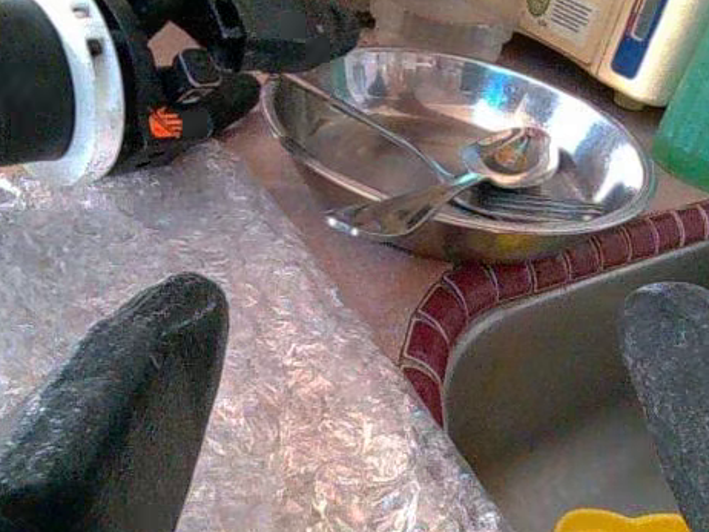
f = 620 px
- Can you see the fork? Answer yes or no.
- yes
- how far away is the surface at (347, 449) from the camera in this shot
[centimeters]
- 13.8 cm or so.
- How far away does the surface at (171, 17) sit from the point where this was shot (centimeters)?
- Approximately 19.8 cm.
